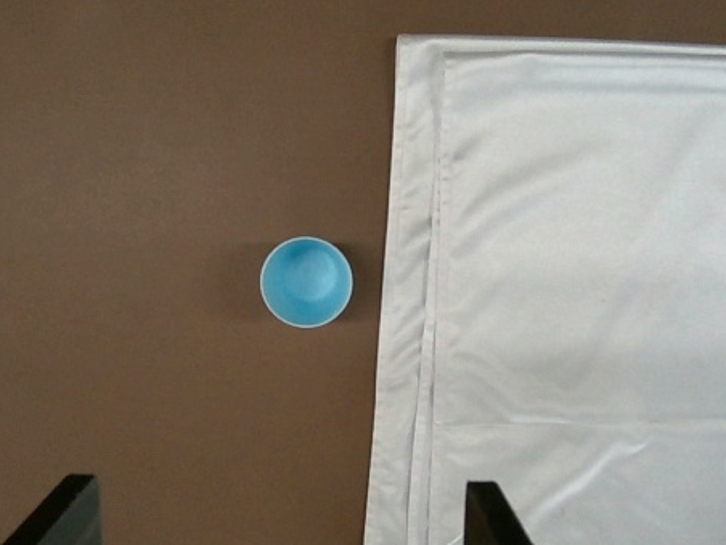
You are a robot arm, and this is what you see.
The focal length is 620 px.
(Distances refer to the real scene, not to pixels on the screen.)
Euclidean the point at (204,532)–the point at (103,159) - 38 centimetres
the point at (124,346) depth (from camera) - 59 centimetres
depth at the point at (429,5) - 59 centimetres
